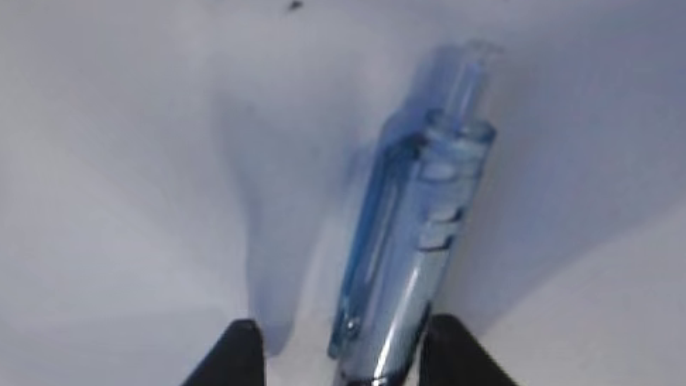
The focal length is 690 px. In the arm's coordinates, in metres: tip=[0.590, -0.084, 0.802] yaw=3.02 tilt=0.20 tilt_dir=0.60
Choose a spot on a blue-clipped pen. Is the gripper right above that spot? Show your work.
Blue-clipped pen: pixel (400, 289)
Where the gripper would land: (336, 337)
Error right in the picture: about 0.011 m
Error up in the picture: about 0.015 m
Picture right, in the arm's axes = (cos(yaw), sin(yaw)) = (cos(3.02), sin(3.02)) = (-0.993, 0.121)
Picture up, in the arm's axes = (-sin(yaw), cos(yaw)) = (-0.121, -0.993)
Move = error right * picture right + error up * picture up = 0.011 * (-0.993, 0.121) + 0.015 * (-0.121, -0.993) = (-0.013, -0.014) m
Target = tip + move = (0.590, -0.084) + (-0.013, -0.014) = (0.577, -0.098) m
Distance to move = sqrt((-0.013)^2 + (-0.014)^2) = 0.019 m
Lined up (within 0.02 m)? 0.019 < 0.02, so yes
